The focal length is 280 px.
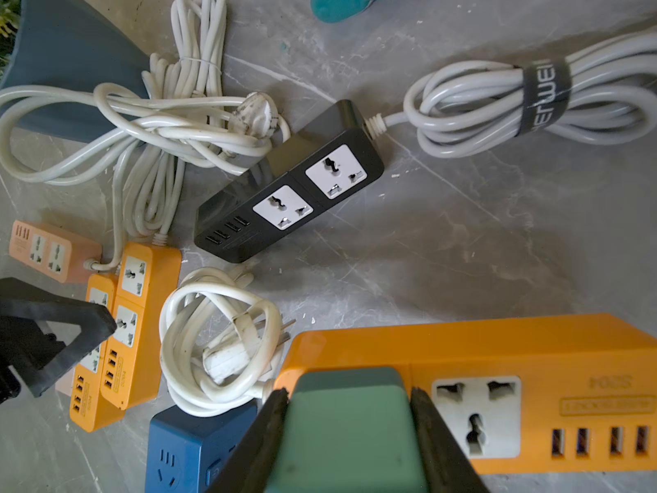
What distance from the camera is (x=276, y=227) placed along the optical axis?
23.2 centimetres

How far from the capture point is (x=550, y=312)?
0.565 ft

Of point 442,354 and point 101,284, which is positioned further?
point 101,284

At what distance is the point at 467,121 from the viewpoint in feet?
0.503

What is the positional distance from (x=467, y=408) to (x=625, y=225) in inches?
6.29

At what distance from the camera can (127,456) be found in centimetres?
33.1

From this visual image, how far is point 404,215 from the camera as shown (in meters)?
0.214

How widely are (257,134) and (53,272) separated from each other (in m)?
0.319

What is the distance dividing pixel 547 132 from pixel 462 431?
0.184 metres

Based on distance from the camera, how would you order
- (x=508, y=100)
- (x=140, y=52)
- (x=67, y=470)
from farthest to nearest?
(x=67, y=470), (x=140, y=52), (x=508, y=100)

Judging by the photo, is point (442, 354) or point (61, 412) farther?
point (61, 412)

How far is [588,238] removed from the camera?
0.166 m

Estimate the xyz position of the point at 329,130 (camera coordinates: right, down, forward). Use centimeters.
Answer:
(0.1, -7.1, 18.3)

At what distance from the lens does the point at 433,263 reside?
20.3cm

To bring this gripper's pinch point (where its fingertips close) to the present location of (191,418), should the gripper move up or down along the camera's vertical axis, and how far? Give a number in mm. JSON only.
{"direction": "down", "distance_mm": 80}

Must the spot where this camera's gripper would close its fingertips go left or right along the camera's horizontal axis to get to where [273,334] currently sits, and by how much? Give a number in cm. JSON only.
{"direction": "left", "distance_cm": 3.5}

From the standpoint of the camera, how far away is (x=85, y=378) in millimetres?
294

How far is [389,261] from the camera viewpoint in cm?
21.6

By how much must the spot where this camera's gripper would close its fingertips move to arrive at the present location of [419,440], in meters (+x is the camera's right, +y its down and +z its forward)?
(0.020, 0.000, -0.019)

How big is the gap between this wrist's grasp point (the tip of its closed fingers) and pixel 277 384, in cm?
2.5

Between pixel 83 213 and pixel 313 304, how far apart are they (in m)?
0.369

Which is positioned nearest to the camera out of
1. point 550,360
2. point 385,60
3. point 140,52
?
point 550,360

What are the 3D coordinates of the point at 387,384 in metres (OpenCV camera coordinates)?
(0.018, 0.039, 0.083)

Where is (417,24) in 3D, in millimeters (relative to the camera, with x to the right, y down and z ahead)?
(72, -165, 219)

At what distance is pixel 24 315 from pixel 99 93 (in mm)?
147

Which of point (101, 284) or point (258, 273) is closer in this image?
point (258, 273)

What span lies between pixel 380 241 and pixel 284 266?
9.2 cm
